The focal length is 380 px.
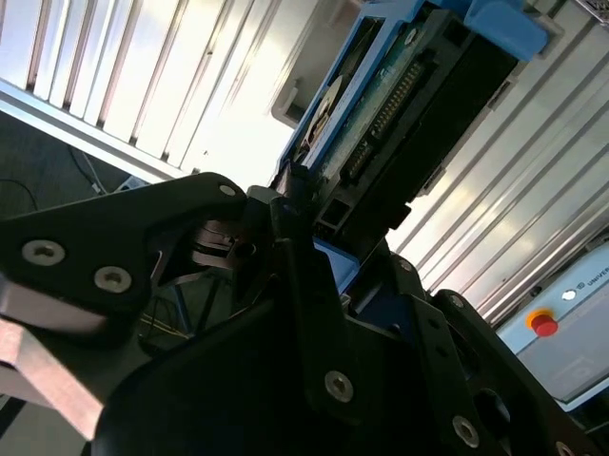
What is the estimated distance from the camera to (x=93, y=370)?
0.07 metres

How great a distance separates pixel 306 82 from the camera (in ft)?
1.30

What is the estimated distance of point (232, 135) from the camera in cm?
43.7

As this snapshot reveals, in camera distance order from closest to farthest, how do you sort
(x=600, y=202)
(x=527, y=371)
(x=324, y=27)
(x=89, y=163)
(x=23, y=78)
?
(x=527, y=371), (x=324, y=27), (x=23, y=78), (x=600, y=202), (x=89, y=163)

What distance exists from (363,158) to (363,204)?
0.01 m

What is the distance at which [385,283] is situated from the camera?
122mm

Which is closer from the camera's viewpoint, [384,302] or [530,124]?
[384,302]

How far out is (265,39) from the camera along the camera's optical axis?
385 millimetres

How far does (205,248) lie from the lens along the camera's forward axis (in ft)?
0.36

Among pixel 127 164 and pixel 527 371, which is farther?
pixel 127 164

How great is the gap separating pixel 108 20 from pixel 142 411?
0.44 meters

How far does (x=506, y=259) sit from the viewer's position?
509mm

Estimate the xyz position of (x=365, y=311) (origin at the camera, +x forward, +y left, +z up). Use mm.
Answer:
(126, -21, -29)

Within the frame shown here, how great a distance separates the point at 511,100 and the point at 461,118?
368mm

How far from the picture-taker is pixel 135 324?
0.07 meters

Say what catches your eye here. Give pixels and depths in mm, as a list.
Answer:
- disk (381, 115): 111 mm

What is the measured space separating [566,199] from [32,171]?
1.62 m

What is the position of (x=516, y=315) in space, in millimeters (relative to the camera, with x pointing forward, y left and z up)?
(514, -293, -125)
